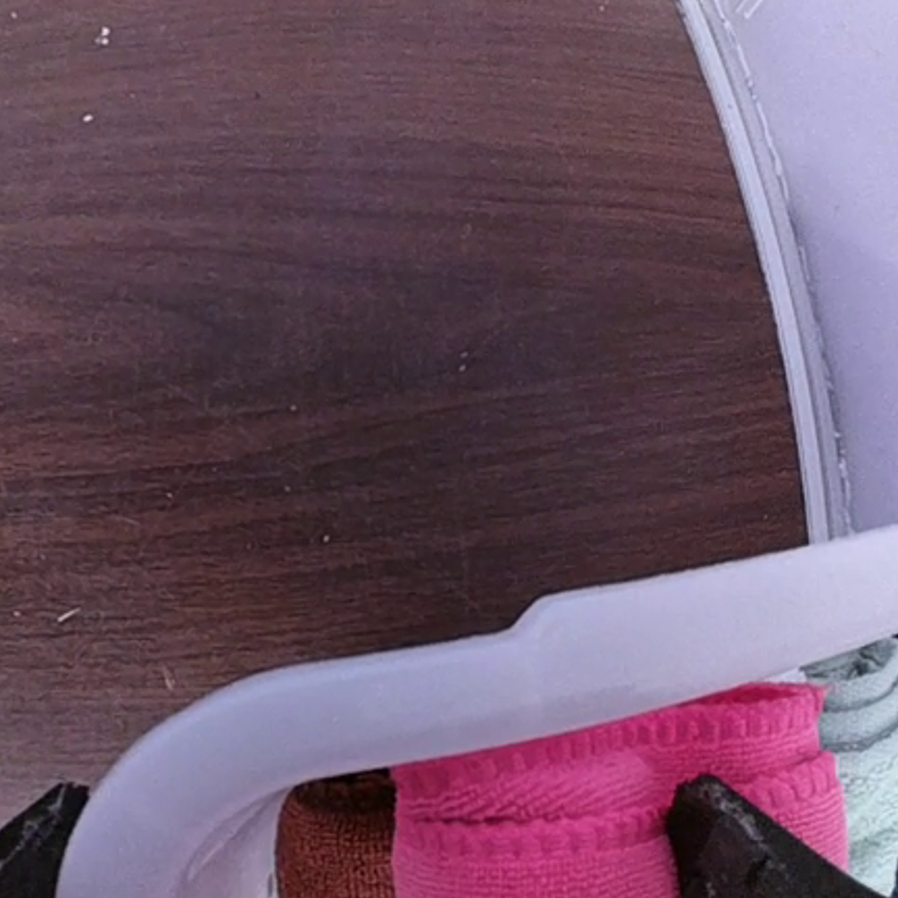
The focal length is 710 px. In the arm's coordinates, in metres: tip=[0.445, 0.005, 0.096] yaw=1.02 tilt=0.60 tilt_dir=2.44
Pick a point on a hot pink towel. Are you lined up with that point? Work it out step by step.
Hot pink towel: at (529, 847)
Spot straight below the gripper: (387, 830)
Offset right in the image: about 0.017 m
Offset up in the image: about 0.000 m
Image right, in the arm's axes = (cos(yaw), sin(yaw)) = (cos(1.02), sin(1.02)) = (0.523, 0.852)
Image up, in the arm's axes = (-sin(yaw), cos(yaw)) = (-0.852, 0.523)
Move = offset right * image right + offset up * image up = 0.017 * (0.523, 0.852) + 0.000 * (-0.852, 0.523) = (0.009, 0.014) m
New position = tip + move = (0.445, 0.005) + (0.009, 0.014) = (0.454, 0.019) m
Distance to move = sqrt(0.009^2 + 0.014^2) = 0.017 m
Lined up (within 0.02 m)? 0.017 < 0.02, so yes
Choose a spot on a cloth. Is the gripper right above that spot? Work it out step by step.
Cloth: at (876, 728)
Spot straight below the gripper: (387, 830)
Offset right in the image: about 0.108 m
Offset up in the image: about -0.002 m
Image right, in the arm's axes = (cos(yaw), sin(yaw)) = (cos(1.02), sin(1.02)) = (0.523, 0.852)
Image up, in the arm's axes = (-sin(yaw), cos(yaw)) = (-0.852, 0.523)
Move = offset right * image right + offset up * image up = 0.108 * (0.523, 0.852) + (-0.002) * (-0.852, 0.523) = (0.058, 0.091) m
New position = tip + move = (0.445, 0.005) + (0.058, 0.091) = (0.503, 0.096) m
Distance to move = sqrt(0.058^2 + 0.091^2) = 0.108 m
Lined up (within 0.02 m)? 0.108 >= 0.02, so no
